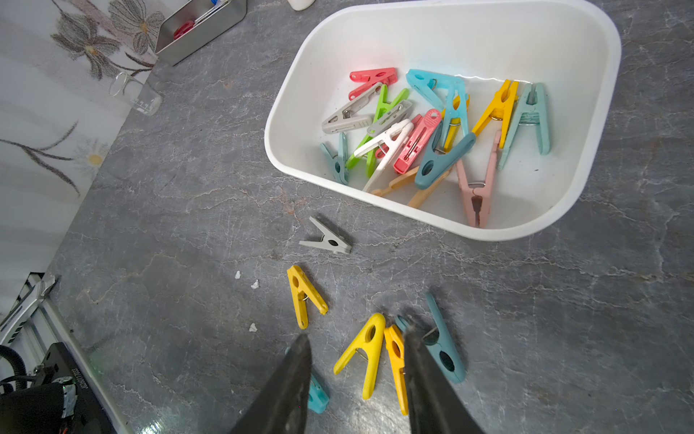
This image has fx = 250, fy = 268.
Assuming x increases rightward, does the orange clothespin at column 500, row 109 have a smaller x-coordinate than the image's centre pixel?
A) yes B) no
B) no
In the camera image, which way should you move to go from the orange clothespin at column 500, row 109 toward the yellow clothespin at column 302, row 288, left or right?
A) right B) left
B) left
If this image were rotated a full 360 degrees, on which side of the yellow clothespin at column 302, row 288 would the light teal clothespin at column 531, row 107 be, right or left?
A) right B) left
A) right
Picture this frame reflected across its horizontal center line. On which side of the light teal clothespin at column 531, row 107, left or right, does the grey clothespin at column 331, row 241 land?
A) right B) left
B) left
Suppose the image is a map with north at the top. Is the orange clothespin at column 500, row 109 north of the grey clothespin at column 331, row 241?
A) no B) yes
B) yes
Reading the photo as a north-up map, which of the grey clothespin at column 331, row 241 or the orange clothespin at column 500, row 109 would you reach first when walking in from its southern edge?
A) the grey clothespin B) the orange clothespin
A) the grey clothespin
